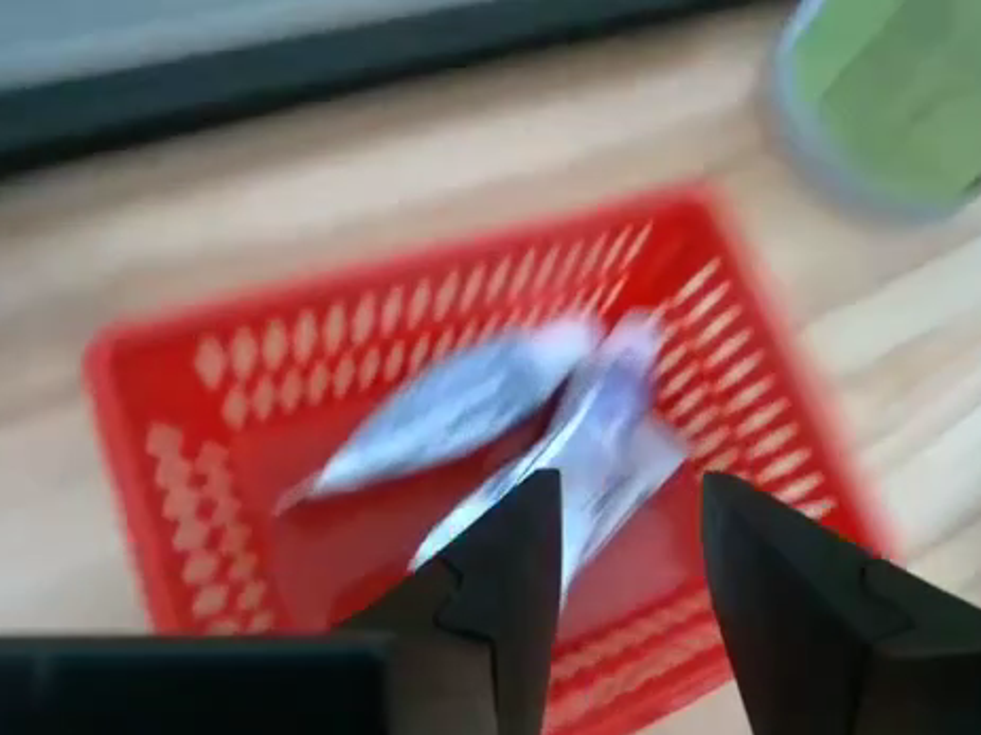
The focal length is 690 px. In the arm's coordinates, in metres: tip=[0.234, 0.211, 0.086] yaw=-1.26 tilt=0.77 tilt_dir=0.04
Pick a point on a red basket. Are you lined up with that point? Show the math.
Red basket: at (236, 382)
Spot straight below the gripper: (525, 577)
Error right in the picture ≈ -0.079 m
Error up in the picture ≈ 0.040 m
Picture right, in the arm's axes = (cos(yaw), sin(yaw)) = (cos(-1.26), sin(-1.26)) = (0.306, -0.952)
Picture up, in the arm's axes = (-sin(yaw), cos(yaw)) = (0.952, 0.306)
Move = error right · picture right + error up · picture up = -0.079 · (0.306, -0.952) + 0.040 · (0.952, 0.306) = (0.014, 0.087) m
New position = tip + move = (0.234, 0.211) + (0.014, 0.087) = (0.248, 0.298) m
Length of the move = √(0.014² + 0.087²) = 0.088 m
Lined up (within 0.02 m)? 0.088 ≥ 0.02, so no
